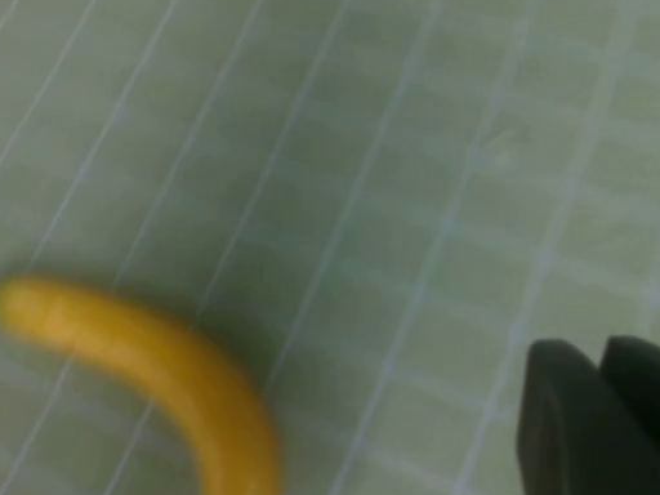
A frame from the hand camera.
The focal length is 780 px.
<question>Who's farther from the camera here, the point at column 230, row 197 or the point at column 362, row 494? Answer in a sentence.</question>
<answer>I think the point at column 230, row 197.</answer>
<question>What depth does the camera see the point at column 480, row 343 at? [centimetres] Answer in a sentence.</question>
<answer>The point at column 480, row 343 sits about 36.3 cm away.</answer>
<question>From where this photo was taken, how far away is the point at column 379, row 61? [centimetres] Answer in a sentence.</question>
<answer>It's about 42.4 cm away.</answer>
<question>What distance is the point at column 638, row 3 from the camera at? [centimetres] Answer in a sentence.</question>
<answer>Its depth is about 42.0 cm.</answer>
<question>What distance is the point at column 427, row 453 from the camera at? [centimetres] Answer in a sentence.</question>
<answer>Its depth is about 34.6 cm.</answer>
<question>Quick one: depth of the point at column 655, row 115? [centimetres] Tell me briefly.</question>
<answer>Roughly 39.5 cm from the viewpoint.</answer>
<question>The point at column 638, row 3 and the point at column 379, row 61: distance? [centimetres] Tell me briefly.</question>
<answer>approx 13.7 cm</answer>
